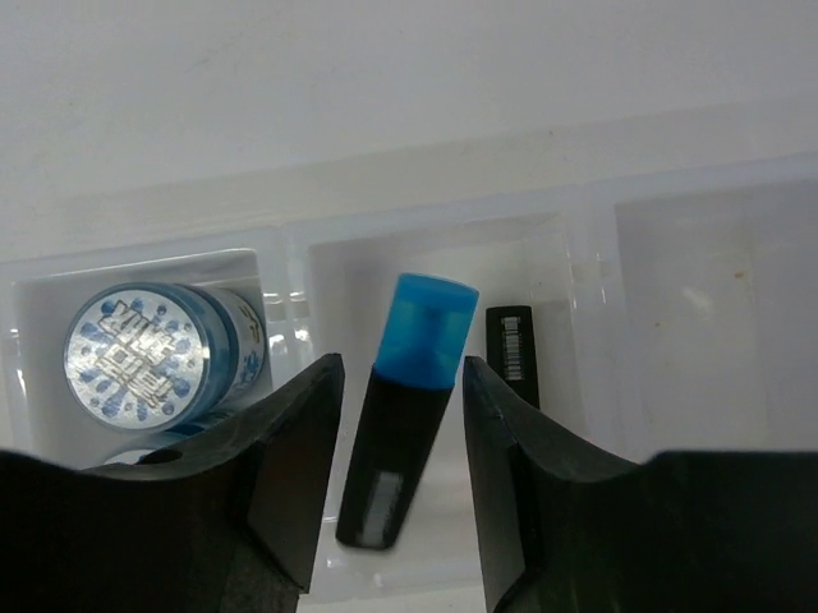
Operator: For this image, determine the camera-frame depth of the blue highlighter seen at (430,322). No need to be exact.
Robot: approx. 0.14 meters
